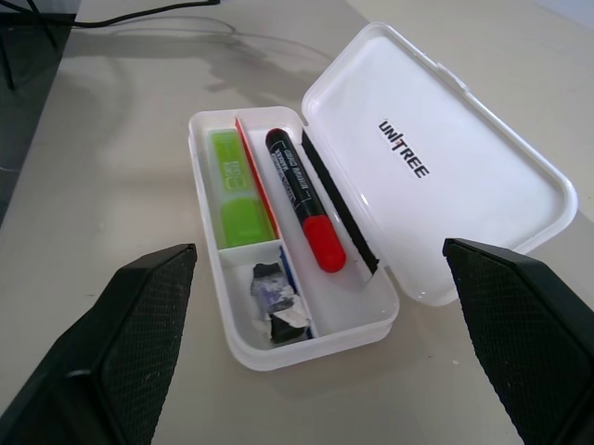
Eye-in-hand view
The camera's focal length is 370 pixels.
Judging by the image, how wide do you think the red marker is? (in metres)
0.017 m
